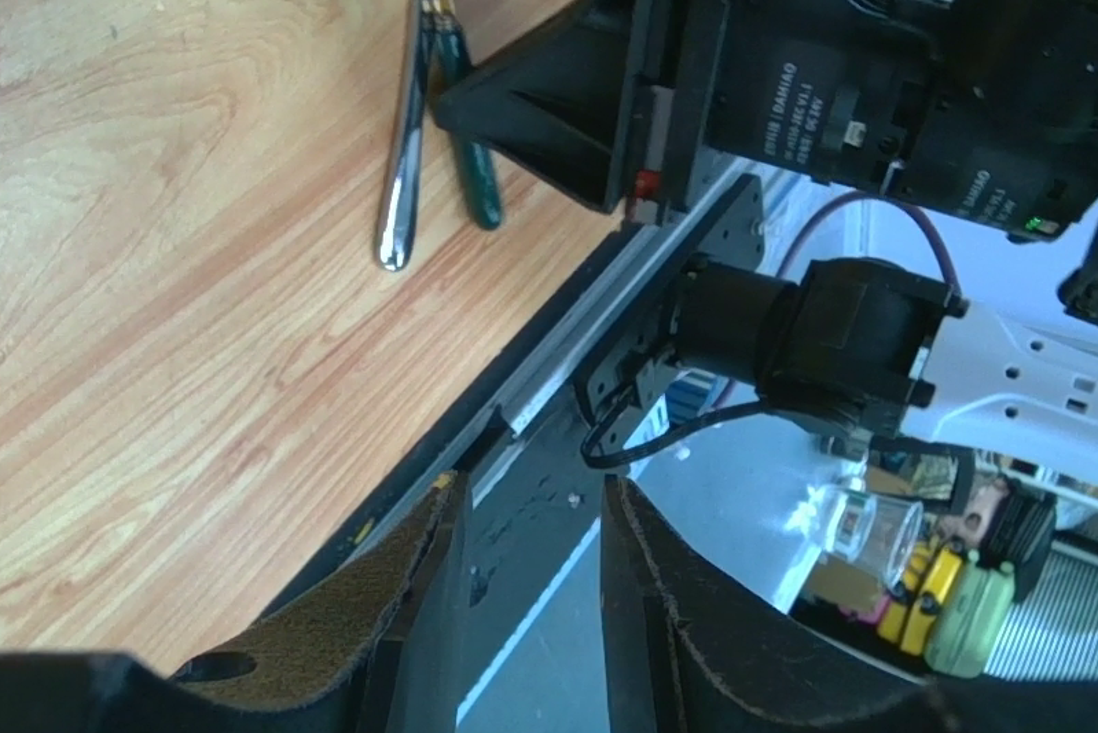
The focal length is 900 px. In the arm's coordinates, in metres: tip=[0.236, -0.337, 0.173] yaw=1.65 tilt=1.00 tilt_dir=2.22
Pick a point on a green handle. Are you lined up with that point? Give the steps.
Green handle: pixel (481, 189)
Spot straight below the gripper: (59, 299)
Offset right in the picture ~ 0.166 m
Offset up in the picture ~ 0.006 m
Picture right, in the arm's axes = (cos(yaw), sin(yaw)) = (cos(1.65), sin(1.65)) = (-0.079, 0.997)
Picture up, in the arm's axes = (-sin(yaw), cos(yaw)) = (-0.997, -0.079)
Move = offset right * picture right + offset up * picture up = 0.166 * (-0.079, 0.997) + 0.006 * (-0.997, -0.079) = (-0.019, 0.165) m
New position = tip + move = (0.236, -0.337) + (-0.019, 0.165) = (0.217, -0.172) m
Length of the move = sqrt((-0.019)**2 + 0.165**2) = 0.166 m
Lined up (within 0.02 m)? 0.166 >= 0.02, so no
